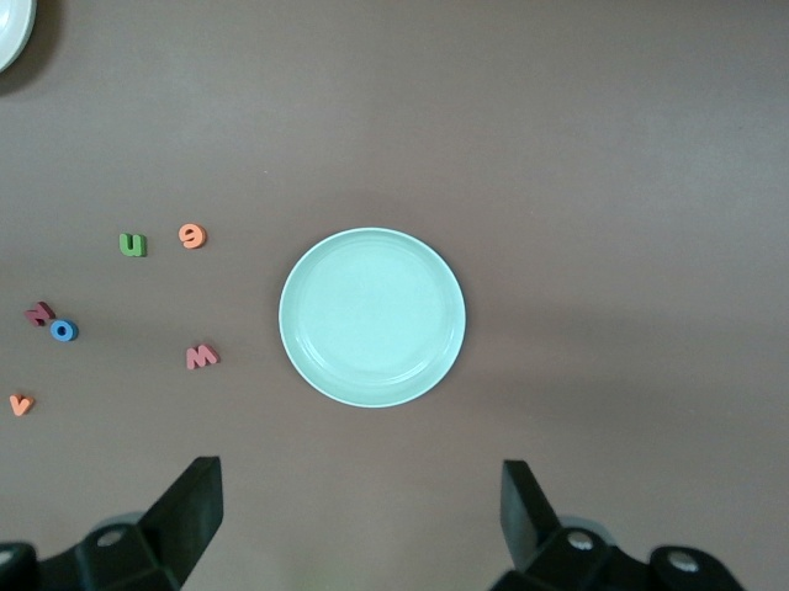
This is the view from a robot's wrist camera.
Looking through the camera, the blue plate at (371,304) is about 525 mm away.
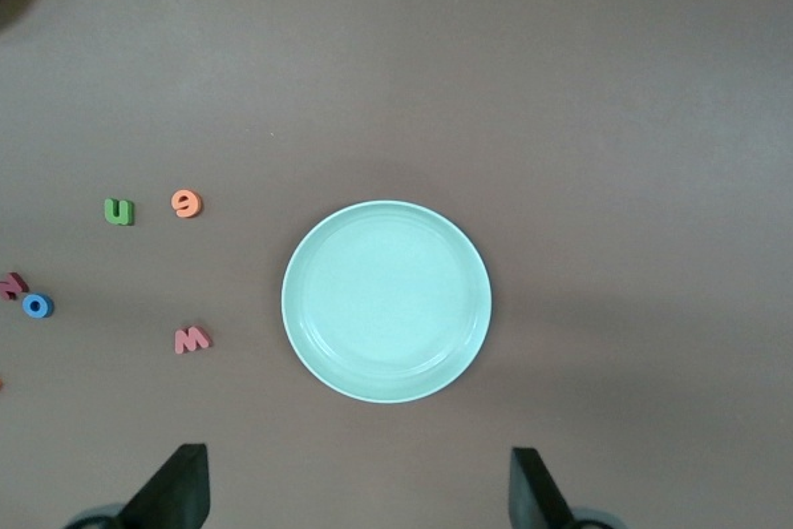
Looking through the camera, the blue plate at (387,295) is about 505 mm away.
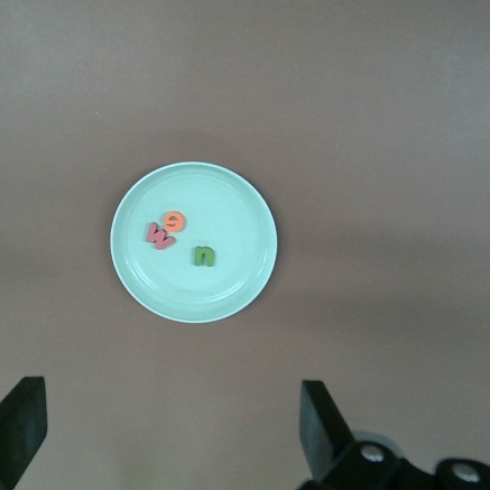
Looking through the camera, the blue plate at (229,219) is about 526 mm away.
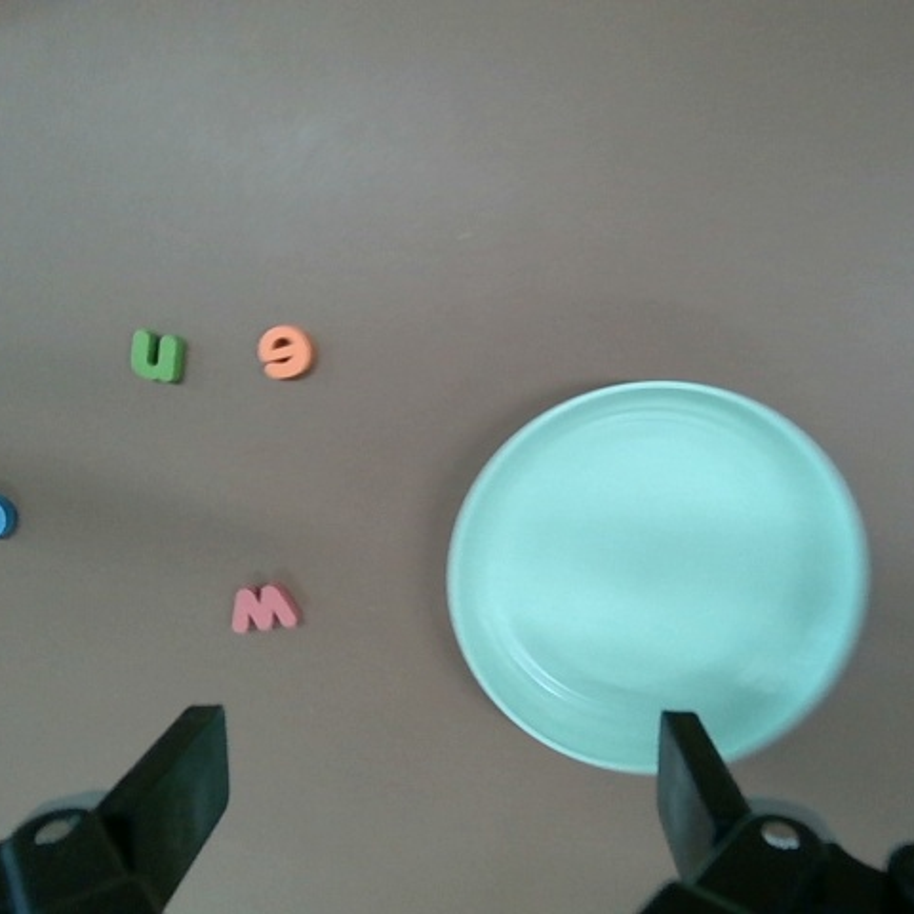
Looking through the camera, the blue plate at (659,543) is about 373 mm away.
